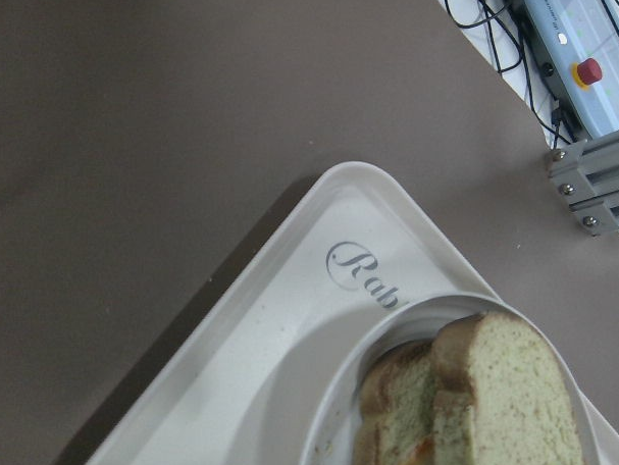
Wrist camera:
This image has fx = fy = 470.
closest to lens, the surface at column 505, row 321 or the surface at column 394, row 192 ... surface at column 505, row 321
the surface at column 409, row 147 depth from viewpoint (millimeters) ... 285
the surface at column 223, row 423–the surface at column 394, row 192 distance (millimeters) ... 142
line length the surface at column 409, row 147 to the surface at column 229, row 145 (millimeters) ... 116
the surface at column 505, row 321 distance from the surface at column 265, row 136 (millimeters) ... 142
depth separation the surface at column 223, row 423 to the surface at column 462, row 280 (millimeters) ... 82
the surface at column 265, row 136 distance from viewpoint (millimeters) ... 236
